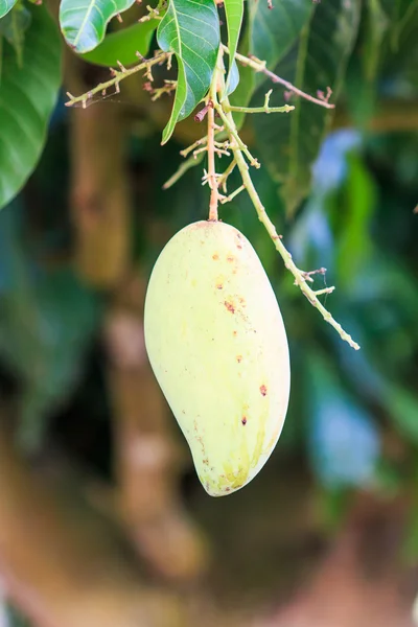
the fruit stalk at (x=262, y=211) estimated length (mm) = 161
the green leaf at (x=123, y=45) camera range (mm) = 634
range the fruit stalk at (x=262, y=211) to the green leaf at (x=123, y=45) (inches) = 6.2
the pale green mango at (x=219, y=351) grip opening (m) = 0.067
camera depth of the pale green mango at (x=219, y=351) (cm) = 52.8
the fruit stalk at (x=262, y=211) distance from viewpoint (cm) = 54.2
